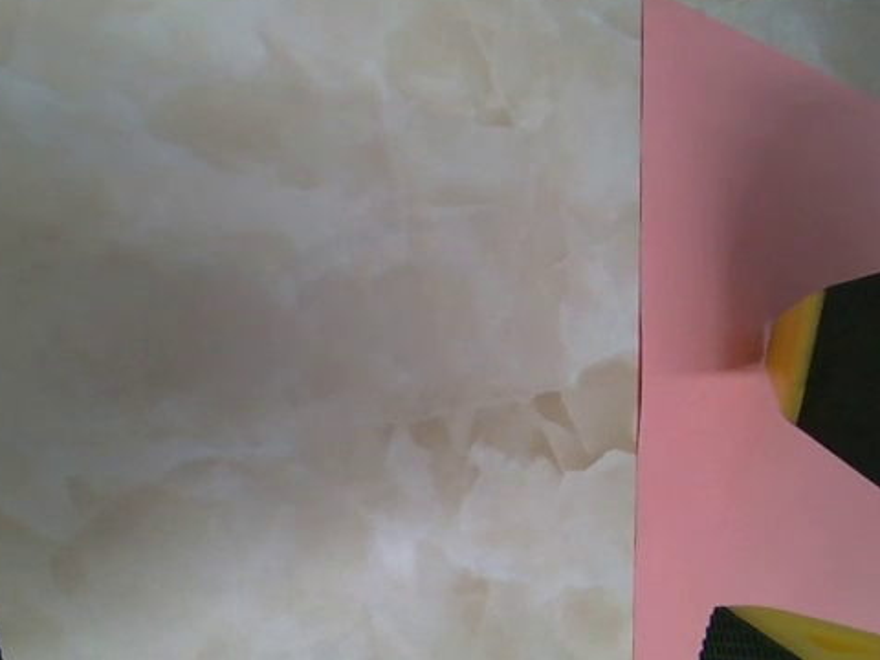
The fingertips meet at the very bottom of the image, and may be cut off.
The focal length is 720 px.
1. On which side, left or right, of the fingers is the pink paper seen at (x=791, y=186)?
right
